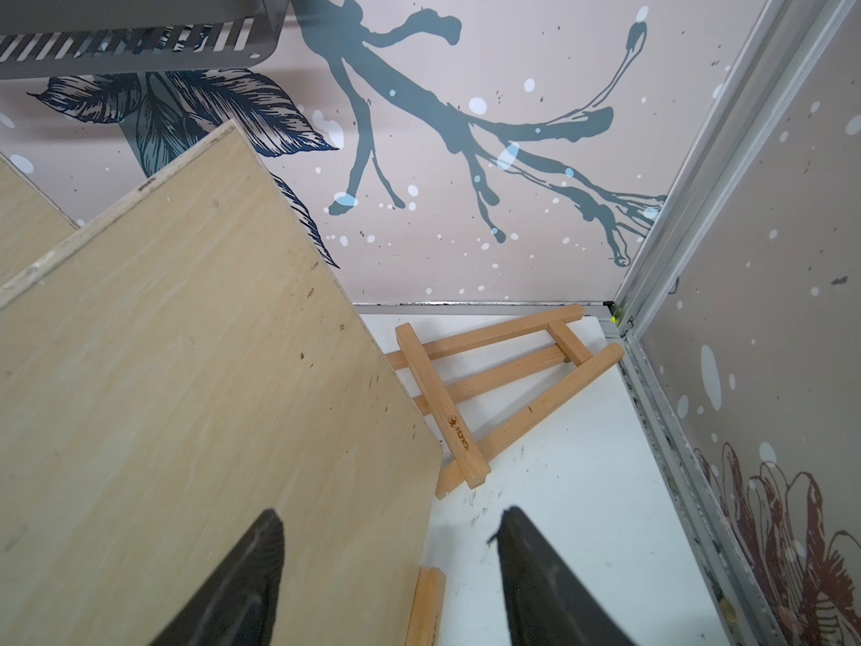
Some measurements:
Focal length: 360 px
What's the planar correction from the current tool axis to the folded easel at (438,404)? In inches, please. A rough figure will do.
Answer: right by 2 / down by 6
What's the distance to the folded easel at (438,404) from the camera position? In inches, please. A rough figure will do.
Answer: 15
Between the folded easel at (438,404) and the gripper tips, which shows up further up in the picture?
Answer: the folded easel at (438,404)
